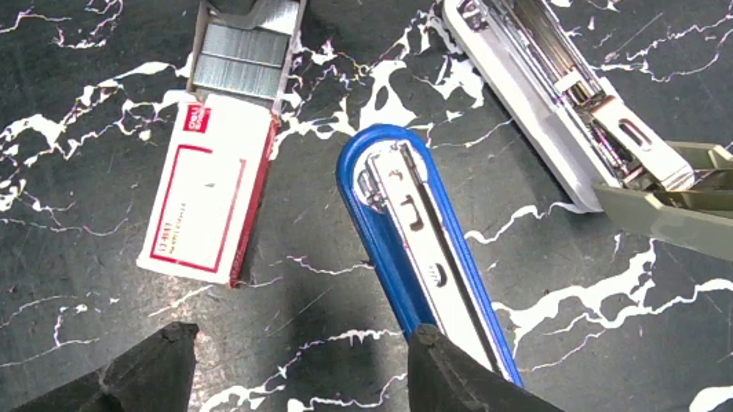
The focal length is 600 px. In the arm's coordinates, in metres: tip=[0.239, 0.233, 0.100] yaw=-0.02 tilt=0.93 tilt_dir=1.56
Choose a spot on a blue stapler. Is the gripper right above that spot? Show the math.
Blue stapler: at (423, 252)
Where the gripper would land: (308, 322)
Offset right in the image ≈ 0.042 m
Offset up in the image ≈ 0.025 m
Image right, in the arm's axes = (cos(yaw), sin(yaw)) = (cos(-0.02), sin(-0.02)) = (1.000, -0.020)
Image up, in the arm's axes = (-sin(yaw), cos(yaw)) = (0.020, 1.000)
Move = offset right × image right + offset up × image up = 0.042 × (1.000, -0.020) + 0.025 × (0.020, 1.000) = (0.043, 0.024) m
Target = tip + move = (0.239, 0.233) + (0.043, 0.024) = (0.282, 0.257) m
Distance to move = √(0.043² + 0.024²) = 0.049 m
Lined up (within 0.02 m)? 0.049 ≥ 0.02, so no
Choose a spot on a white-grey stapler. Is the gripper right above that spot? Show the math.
White-grey stapler: at (624, 150)
Where the gripper would land: (308, 322)
Offset right in the image ≈ 0.109 m
Offset up in the image ≈ 0.058 m
Image right, in the arm's axes = (cos(yaw), sin(yaw)) = (cos(-0.02), sin(-0.02)) = (1.000, -0.020)
Image up, in the arm's axes = (-sin(yaw), cos(yaw)) = (0.020, 1.000)
Move = offset right × image right + offset up × image up = 0.109 × (1.000, -0.020) + 0.058 × (0.020, 1.000) = (0.110, 0.056) m
Target = tip + move = (0.239, 0.233) + (0.110, 0.056) = (0.349, 0.289) m
Distance to move = √(0.110² + 0.056²) = 0.123 m
Lined up (within 0.02 m)? 0.123 ≥ 0.02, so no
